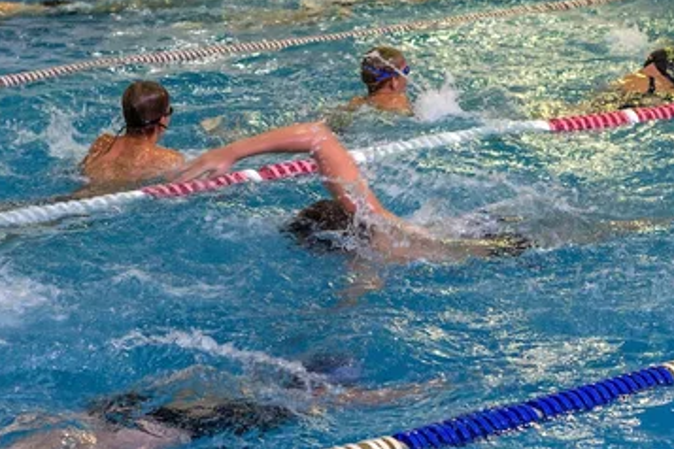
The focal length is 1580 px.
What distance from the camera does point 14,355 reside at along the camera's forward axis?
4423mm

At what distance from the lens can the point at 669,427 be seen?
13.0ft

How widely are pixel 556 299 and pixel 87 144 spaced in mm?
2603

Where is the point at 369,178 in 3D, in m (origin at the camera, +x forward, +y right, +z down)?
(6.09, 0.12, -0.18)

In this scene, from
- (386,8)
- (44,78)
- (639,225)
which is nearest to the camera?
(639,225)

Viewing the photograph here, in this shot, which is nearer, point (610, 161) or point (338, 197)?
point (338, 197)

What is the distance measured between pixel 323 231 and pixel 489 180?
1221 mm

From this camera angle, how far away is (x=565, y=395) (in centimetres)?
395

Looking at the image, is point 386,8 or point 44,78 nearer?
point 44,78

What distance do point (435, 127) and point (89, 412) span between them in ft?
10.6

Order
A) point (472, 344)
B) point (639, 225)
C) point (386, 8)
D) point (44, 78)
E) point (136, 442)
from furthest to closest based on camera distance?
point (386, 8), point (44, 78), point (639, 225), point (472, 344), point (136, 442)

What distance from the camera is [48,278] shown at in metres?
5.04

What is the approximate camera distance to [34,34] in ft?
29.6

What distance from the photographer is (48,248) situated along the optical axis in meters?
5.29

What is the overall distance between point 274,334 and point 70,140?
239 cm

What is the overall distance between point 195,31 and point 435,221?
13.5ft

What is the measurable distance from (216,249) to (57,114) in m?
2.01

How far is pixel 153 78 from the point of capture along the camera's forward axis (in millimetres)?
7897

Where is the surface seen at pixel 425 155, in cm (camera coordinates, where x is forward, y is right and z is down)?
(640, 36, -28)

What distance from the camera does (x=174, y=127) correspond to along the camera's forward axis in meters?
7.01

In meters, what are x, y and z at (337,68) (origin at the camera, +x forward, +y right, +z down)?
(8.12, 0.00, -0.80)

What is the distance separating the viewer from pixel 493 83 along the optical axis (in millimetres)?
7781

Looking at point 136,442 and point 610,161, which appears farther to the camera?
point 610,161
